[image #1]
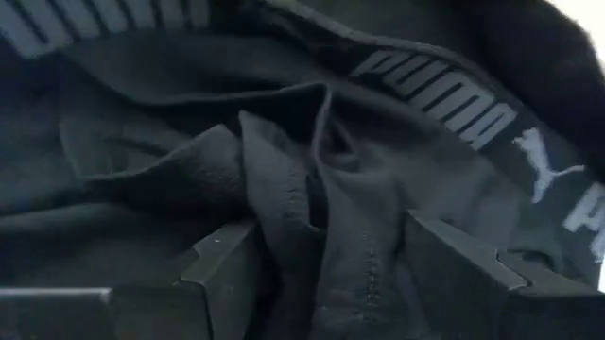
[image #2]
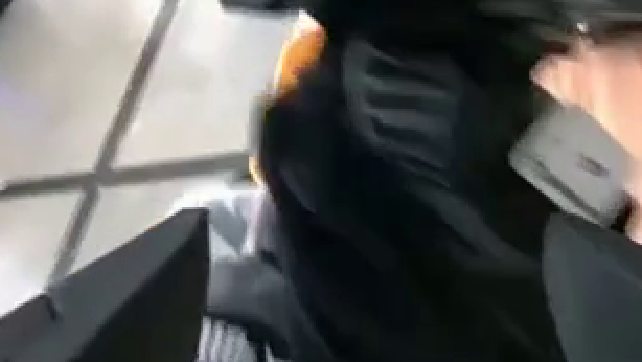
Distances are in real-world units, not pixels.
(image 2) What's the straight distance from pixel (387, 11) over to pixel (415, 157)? ~4.9 centimetres
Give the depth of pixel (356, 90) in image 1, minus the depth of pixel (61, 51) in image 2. -284.6 centimetres
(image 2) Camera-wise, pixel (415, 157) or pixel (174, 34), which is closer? pixel (415, 157)
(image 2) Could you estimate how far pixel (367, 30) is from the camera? ~22.4 centimetres
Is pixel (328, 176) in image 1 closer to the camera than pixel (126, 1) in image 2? yes
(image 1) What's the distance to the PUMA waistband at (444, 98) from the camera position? ~11.8 centimetres
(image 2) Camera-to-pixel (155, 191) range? ~215.3 centimetres
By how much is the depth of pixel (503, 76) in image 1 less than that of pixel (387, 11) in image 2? 7.6 centimetres
